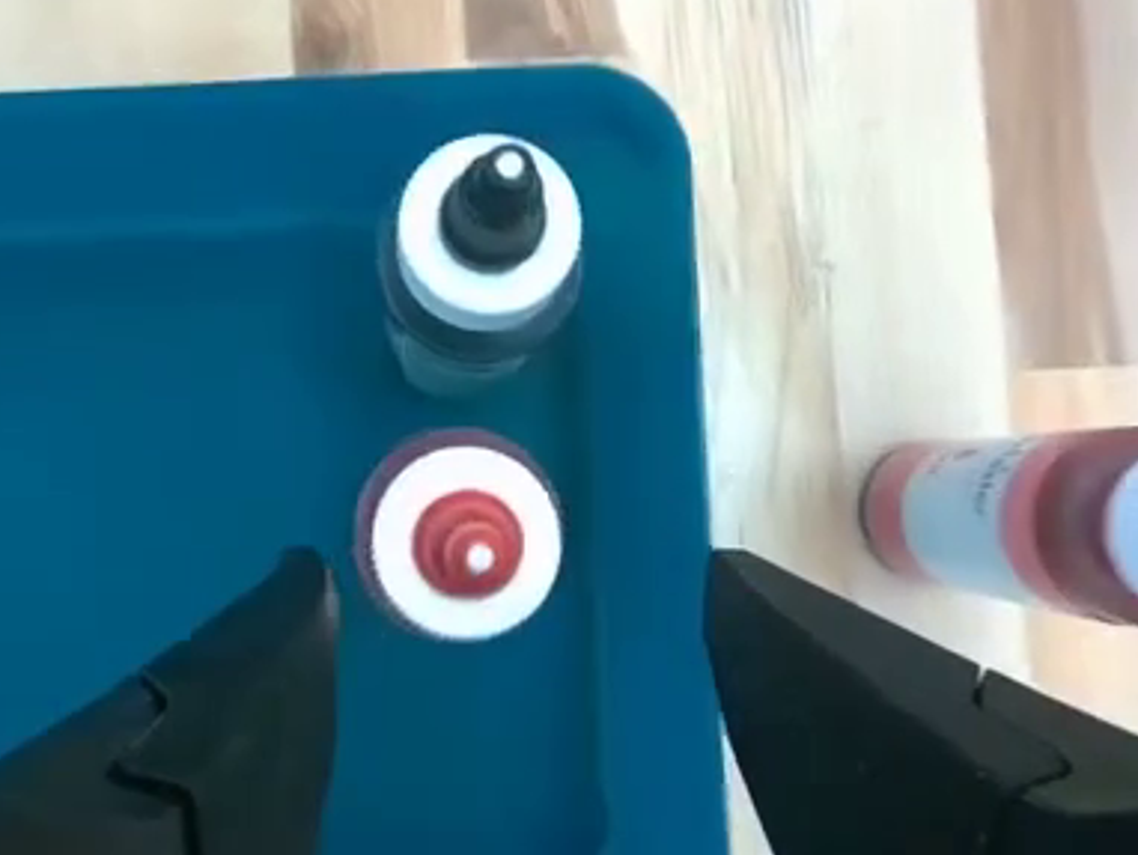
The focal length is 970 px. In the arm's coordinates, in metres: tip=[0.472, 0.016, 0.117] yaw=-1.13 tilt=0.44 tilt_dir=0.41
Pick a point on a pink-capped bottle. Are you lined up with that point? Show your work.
Pink-capped bottle: pixel (1100, 531)
Where the gripper would land: (507, 569)
Offset right in the picture ≈ 0.099 m
Offset up in the picture ≈ 0.004 m
Picture right, in the arm's axes = (cos(yaw), sin(yaw)) = (cos(-1.13), sin(-1.13)) = (0.427, -0.904)
Picture up, in the arm's axes = (-sin(yaw), cos(yaw)) = (0.904, 0.427)
Move = offset right × picture right + offset up × picture up = 0.099 × (0.427, -0.904) + 0.004 × (0.904, 0.427) = (0.046, -0.088) m
Target = tip + move = (0.472, 0.016) + (0.046, -0.088) = (0.518, -0.072) m
Length of the move = √(0.046² + (-0.088)²) = 0.099 m
Lined up (within 0.02 m)? 0.099 ≥ 0.02, so no
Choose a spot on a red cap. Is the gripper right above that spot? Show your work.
Red cap: pixel (466, 540)
Where the gripper would land: (507, 569)
Offset right in the picture ≈ -0.006 m
Offset up in the picture ≈ 0.004 m
Picture right, in the arm's axes = (cos(yaw), sin(yaw)) = (cos(-1.13), sin(-1.13)) = (0.427, -0.904)
Picture up, in the arm's axes = (-sin(yaw), cos(yaw)) = (0.904, 0.427)
Move = offset right × picture right + offset up × picture up = -0.006 × (0.427, -0.904) + 0.004 × (0.904, 0.427) = (0.001, 0.007) m
Target = tip + move = (0.472, 0.016) + (0.001, 0.007) = (0.473, 0.023) m
Length of the move = √(0.001² + 0.007²) = 0.007 m
Lined up (within 0.02 m)? 0.007 < 0.02, so yes
